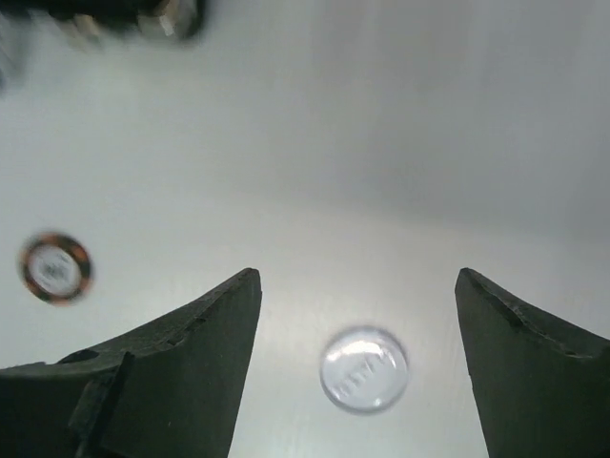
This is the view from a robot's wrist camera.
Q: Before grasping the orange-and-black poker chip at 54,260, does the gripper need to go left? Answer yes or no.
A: yes
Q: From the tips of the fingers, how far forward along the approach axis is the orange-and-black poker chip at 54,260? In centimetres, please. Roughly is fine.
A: Approx. 5 cm.
